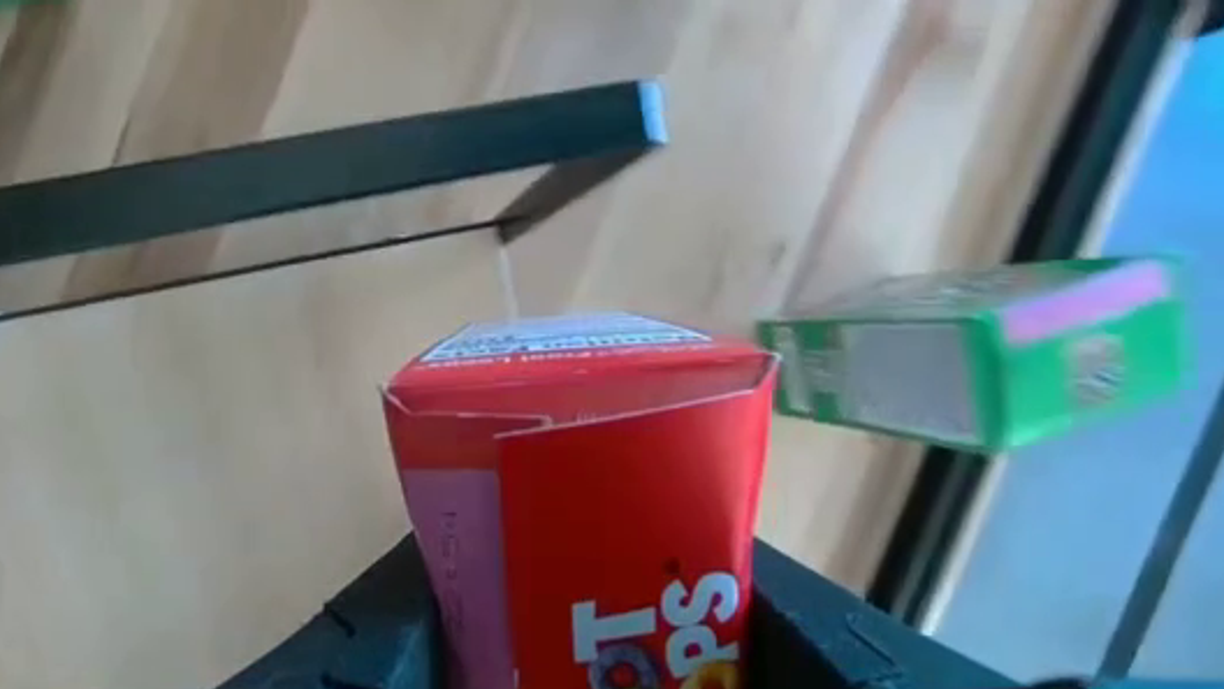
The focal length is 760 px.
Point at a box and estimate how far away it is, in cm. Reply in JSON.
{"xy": [578, 421], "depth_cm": 7.2}
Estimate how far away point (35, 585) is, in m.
0.24
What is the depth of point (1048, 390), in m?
0.22
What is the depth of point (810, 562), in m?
0.35
